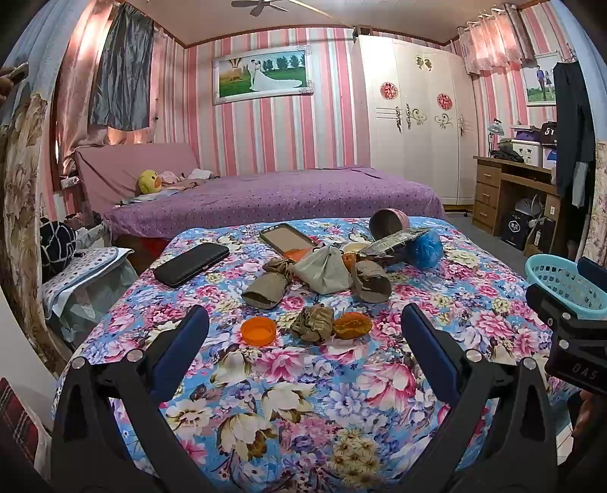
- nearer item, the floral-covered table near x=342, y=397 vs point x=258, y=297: floral-covered table near x=342, y=397
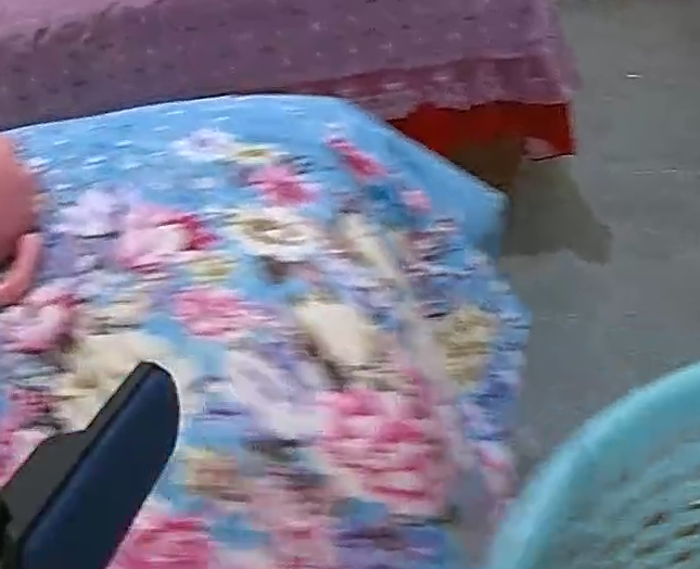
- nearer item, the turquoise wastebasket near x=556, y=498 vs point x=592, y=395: turquoise wastebasket near x=556, y=498
